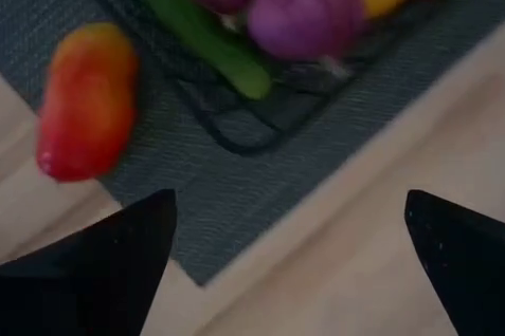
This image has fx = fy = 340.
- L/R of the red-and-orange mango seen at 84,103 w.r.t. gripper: left
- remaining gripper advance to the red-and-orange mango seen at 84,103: 13.5 centimetres
